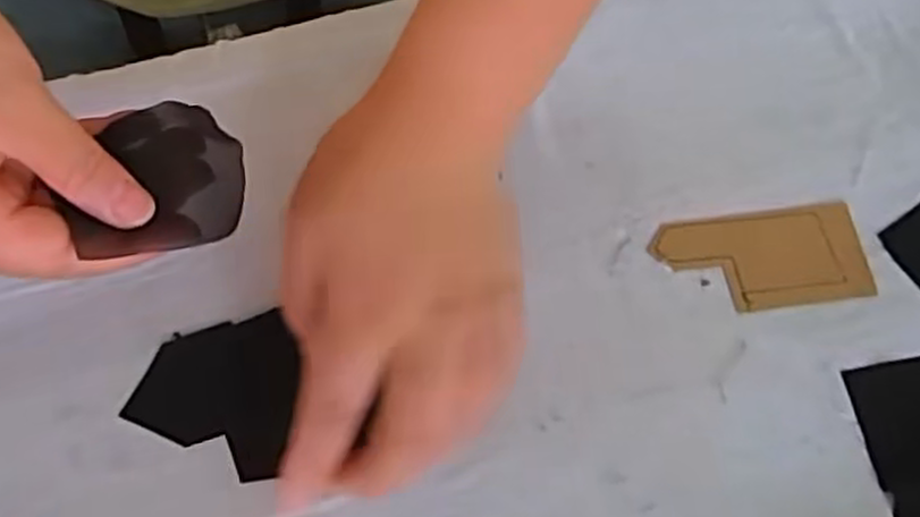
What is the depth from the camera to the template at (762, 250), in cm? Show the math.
Edges: (650, 256), (855, 228)
Physical span parallel to the image plane ≈ 8.4 cm
Span in the image = √((855 - 650)² + (256 - 228)²) = 207 px
Focal length ≈ 840 px
Depth = focal length · physical span / span in the image = 840 · 8.4 / 207 = 34.1 cm
